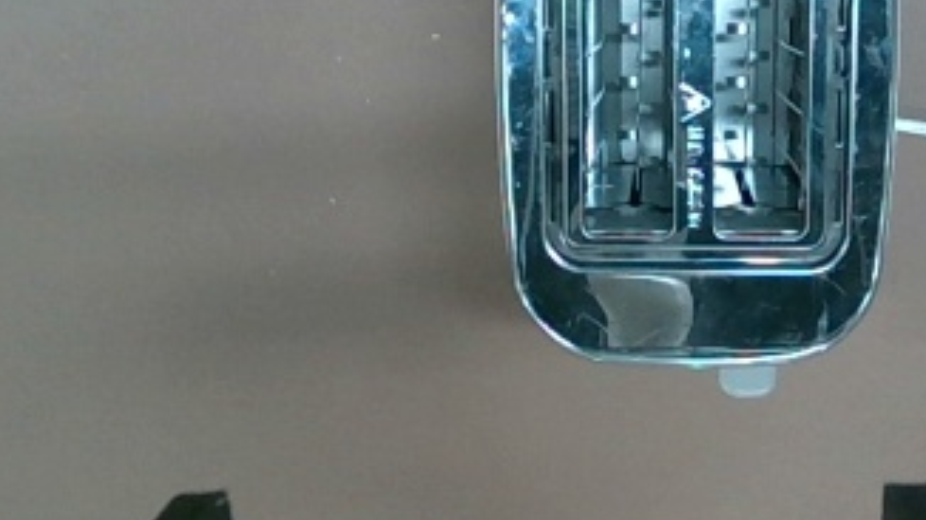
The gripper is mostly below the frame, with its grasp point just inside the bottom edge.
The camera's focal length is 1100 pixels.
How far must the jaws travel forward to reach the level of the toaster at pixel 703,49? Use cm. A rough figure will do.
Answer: 27 centimeters forward.
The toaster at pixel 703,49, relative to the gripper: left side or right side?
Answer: Right!
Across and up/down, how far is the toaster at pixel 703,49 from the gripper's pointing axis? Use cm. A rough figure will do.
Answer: 4 centimeters right / 5 centimeters up.
